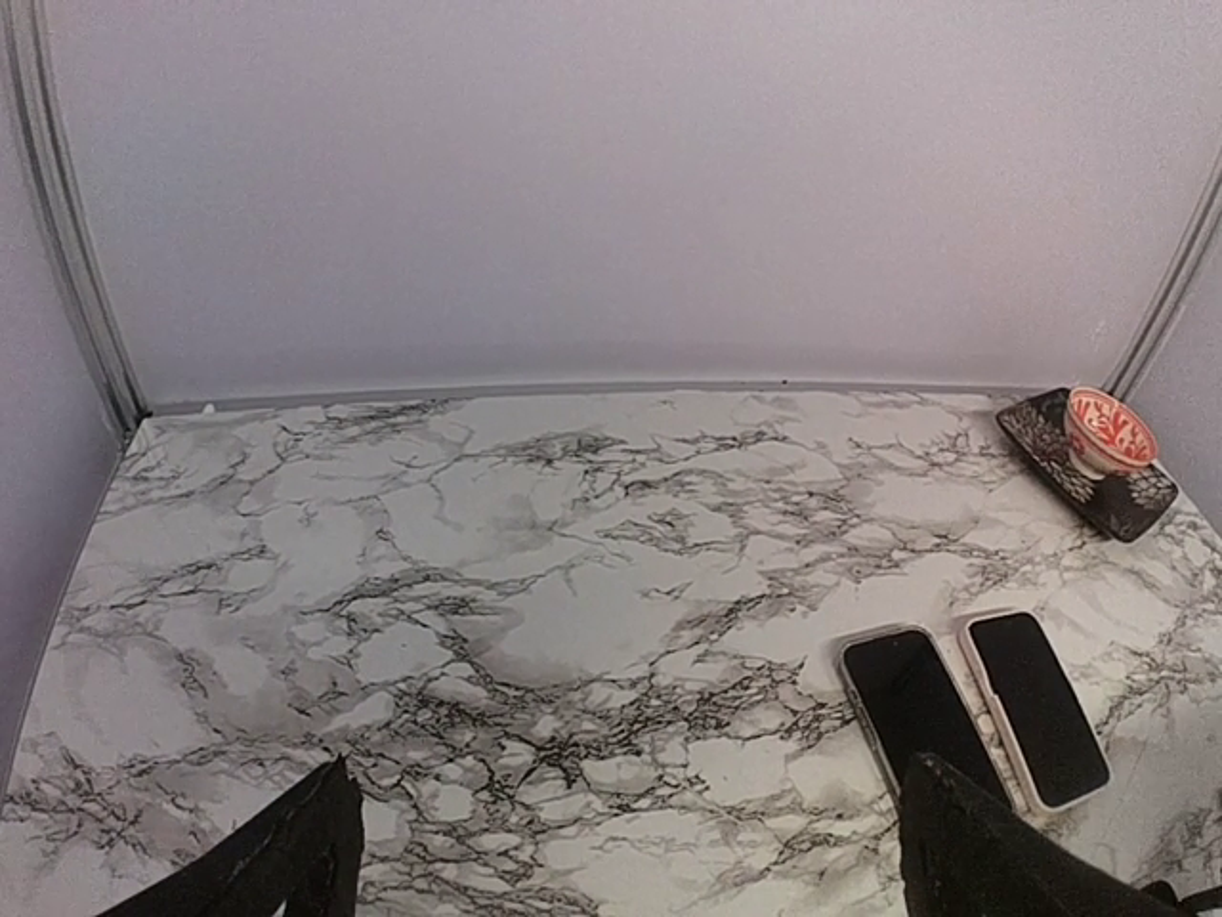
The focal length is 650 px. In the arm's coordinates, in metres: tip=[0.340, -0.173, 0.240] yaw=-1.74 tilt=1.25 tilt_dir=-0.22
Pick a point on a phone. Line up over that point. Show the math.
Phone: at (1045, 730)
Going straight down, the gripper lands: below the picture
Error right in the picture: about 0.304 m
Error up in the picture: about 0.095 m
Picture right, in the arm's axes = (cos(yaw), sin(yaw)) = (cos(-1.74), sin(-1.74)) = (-0.168, -0.986)
Picture up, in the arm's axes = (-sin(yaw), cos(yaw)) = (0.986, -0.168)
Move = error right * picture right + error up * picture up = 0.304 * (-0.168, -0.986) + 0.095 * (0.986, -0.168) = (0.043, -0.316) m
Target = tip + move = (0.340, -0.173) + (0.043, -0.316) = (0.383, -0.489) m
Length of the move = sqrt(0.043^2 + (-0.316)^2) = 0.319 m
Lined up to begin with (within 0.02 m)? 0.319 >= 0.02, so no
